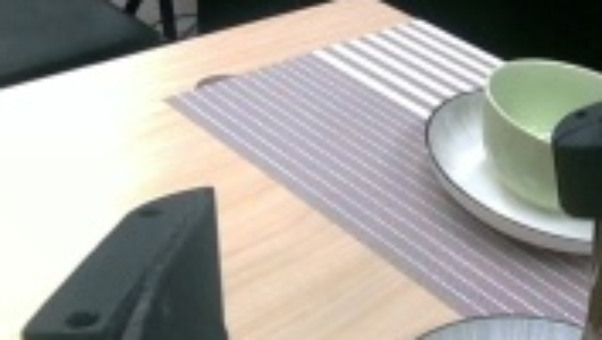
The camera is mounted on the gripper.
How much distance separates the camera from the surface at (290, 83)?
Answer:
23.5 inches
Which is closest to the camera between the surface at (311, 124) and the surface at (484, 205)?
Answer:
the surface at (484, 205)
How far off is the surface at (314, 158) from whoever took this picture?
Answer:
20.2 inches
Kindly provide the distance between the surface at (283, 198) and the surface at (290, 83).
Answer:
6.0 inches
